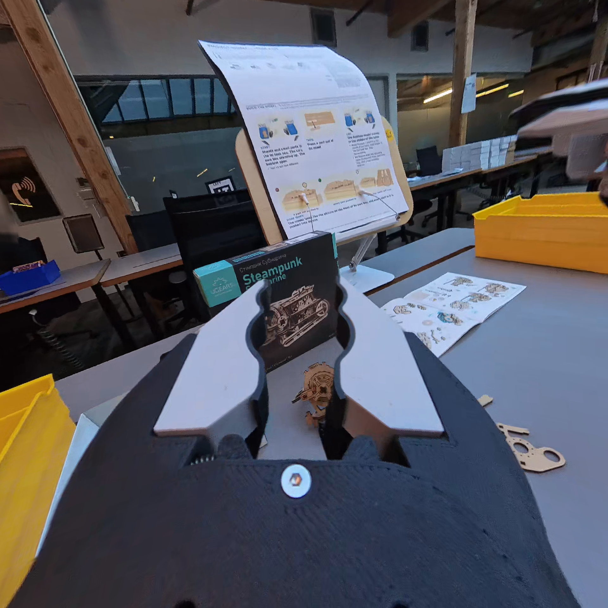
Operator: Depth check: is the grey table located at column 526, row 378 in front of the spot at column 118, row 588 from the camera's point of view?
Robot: no
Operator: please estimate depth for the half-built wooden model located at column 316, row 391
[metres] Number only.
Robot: 0.263
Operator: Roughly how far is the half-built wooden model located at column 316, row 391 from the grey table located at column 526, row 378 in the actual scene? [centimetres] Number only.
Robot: 23.9
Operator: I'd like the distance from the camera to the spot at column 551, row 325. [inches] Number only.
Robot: 14.0
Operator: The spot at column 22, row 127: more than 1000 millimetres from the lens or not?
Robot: yes
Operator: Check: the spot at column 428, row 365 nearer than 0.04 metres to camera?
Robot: no
